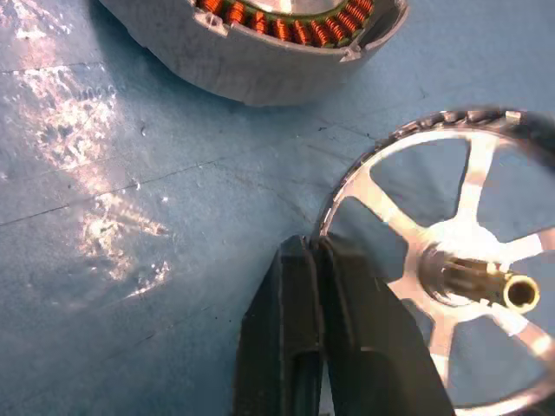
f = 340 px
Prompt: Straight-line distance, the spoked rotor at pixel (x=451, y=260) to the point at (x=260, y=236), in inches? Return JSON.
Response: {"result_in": 2.2}

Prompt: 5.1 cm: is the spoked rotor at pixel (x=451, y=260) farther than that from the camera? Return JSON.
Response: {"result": true}

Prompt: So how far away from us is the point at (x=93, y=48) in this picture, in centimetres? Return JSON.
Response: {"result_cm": 9.8}

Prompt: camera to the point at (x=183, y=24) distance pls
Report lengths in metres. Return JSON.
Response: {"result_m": 0.080}

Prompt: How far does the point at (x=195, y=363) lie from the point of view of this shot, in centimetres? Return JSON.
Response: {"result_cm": 9.2}

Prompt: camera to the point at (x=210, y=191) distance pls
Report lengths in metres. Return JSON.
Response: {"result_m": 0.104}

